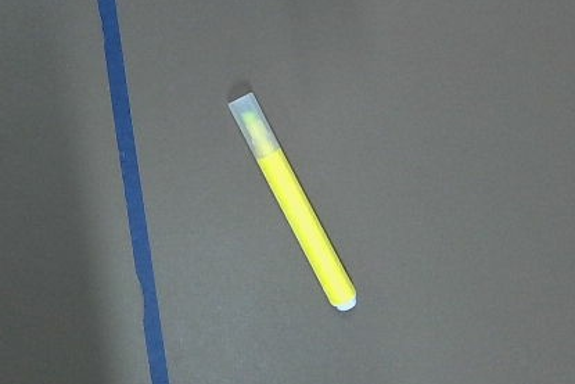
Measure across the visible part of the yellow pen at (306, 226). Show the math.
Physical size ≈ 13.4 cm
Edge pixels: (240, 99), (349, 308)
Size in pixels = √((349 − 240)² + (308 − 99)²) = 236 px
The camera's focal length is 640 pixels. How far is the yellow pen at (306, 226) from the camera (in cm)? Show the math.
Distance = focal length × physical size / size in pixels = 640 × 13.4 / 236 = 36.3 cm
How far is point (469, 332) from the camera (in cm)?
37.3
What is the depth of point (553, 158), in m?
0.367
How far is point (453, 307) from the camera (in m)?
0.373
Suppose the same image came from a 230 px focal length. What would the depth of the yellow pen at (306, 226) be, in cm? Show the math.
Distance = focal length × physical size / size in pixels = 230 × 13.4 / 236 = 13.1 cm
